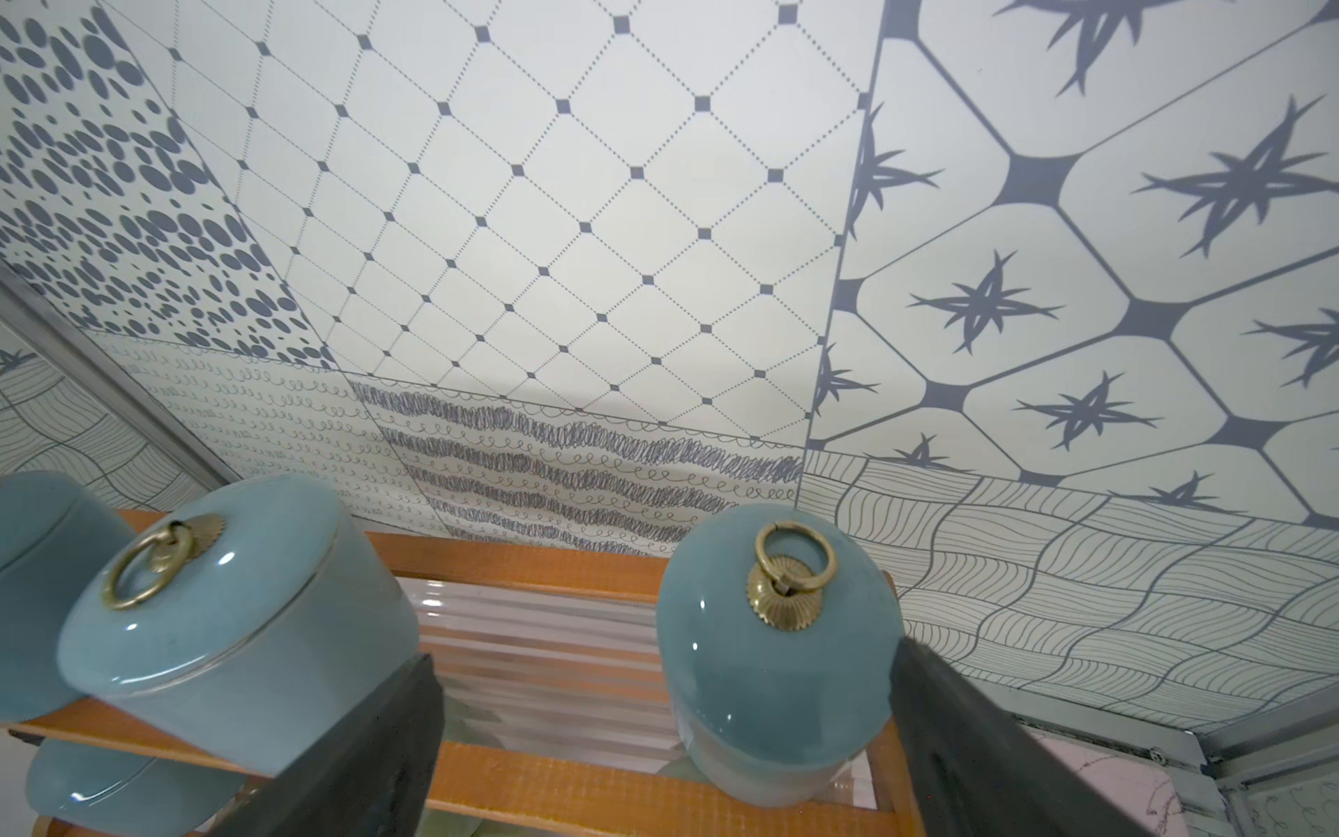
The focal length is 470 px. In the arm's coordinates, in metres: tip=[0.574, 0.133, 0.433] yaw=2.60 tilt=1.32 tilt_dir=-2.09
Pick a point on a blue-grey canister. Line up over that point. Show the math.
Blue-grey canister: pixel (775, 651)
Spot straight below the gripper: (683, 815)
Error right in the image ≈ 0.029 m
Error up in the image ≈ 0.018 m
Image right, in the arm's axes = (cos(yaw), sin(yaw)) = (cos(2.60), sin(2.60)) = (-0.857, 0.516)
Image up, in the arm's axes = (-sin(yaw), cos(yaw)) = (-0.516, -0.857)
Move = error right × image right + error up × image up = 0.029 × (-0.857, 0.516) + 0.018 × (-0.516, -0.857) = (-0.034, 0.000) m
New position = tip + move = (0.574, 0.133) + (-0.034, 0.000) = (0.540, 0.133) m
Distance to move = √((-0.034)² + 0.000²) = 0.034 m
Lined up already (within 0.02 m)? 0.034 ≥ 0.02, so no
